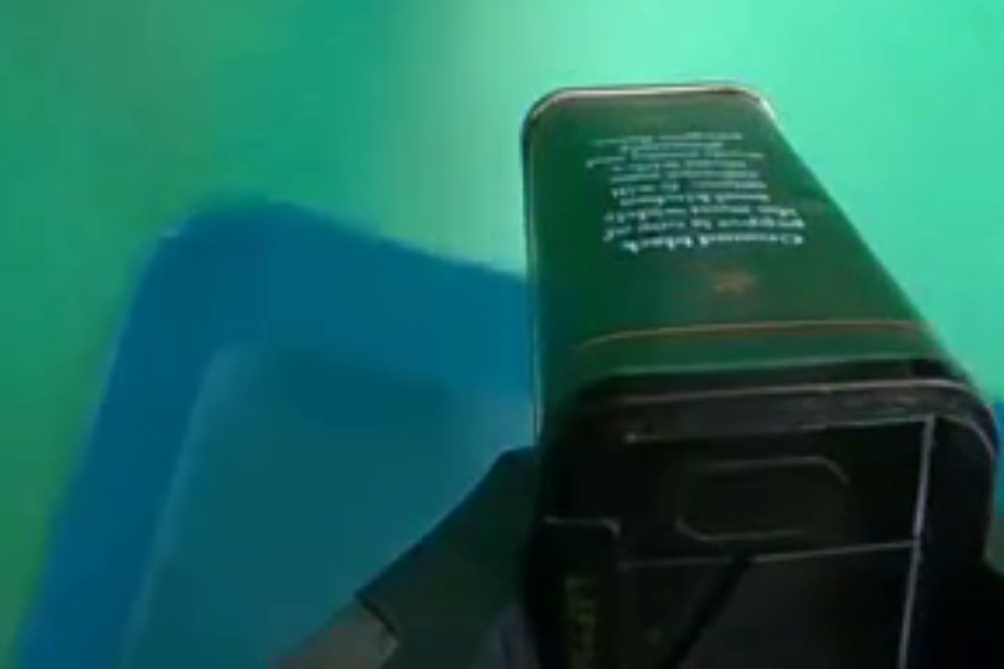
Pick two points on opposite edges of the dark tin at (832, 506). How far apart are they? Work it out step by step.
True size ≈ 3.1 cm
Edges: (546, 516), (989, 502)
Size in pixels = √((989 − 546)² + (516 − 502)²) = 443 px
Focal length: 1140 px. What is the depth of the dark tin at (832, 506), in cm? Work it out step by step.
Distance = focal length × true size / size in pixels = 1140 × 3.1 / 443 = 8.0 cm
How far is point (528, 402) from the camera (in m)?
0.27
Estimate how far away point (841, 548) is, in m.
0.08
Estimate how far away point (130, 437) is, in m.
0.22
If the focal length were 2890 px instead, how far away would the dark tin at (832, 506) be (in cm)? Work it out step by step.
Distance = focal length × true size / size in pixels = 2890 × 3.1 / 443 = 20.2 cm
